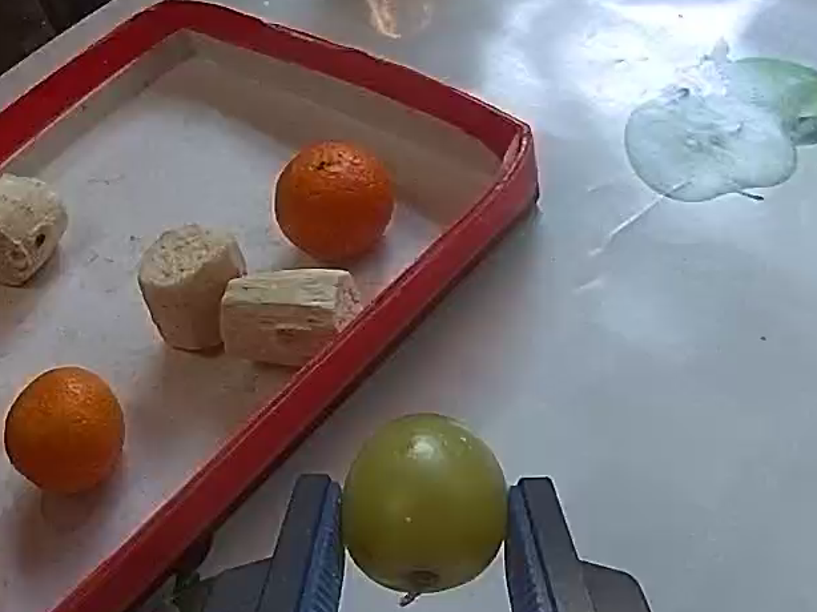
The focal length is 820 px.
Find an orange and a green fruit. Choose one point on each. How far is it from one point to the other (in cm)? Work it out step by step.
Orange: at (67, 421), depth ≈ 20.0 cm
Green fruit: at (422, 516), depth ≈ 11.5 cm
Difference in the image plane ≈ 9.3 cm
Depth difference = 20.0 − 11.5 = 8.5 cm
Total distance = √(difference in the image plane² + depth difference²) = √(9.3² + 8.5²) = 12.6 cm
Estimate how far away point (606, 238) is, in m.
0.246
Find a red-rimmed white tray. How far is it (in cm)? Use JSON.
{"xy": [178, 120], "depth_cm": 32.5}
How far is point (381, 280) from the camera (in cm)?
24.8
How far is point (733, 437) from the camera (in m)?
0.195
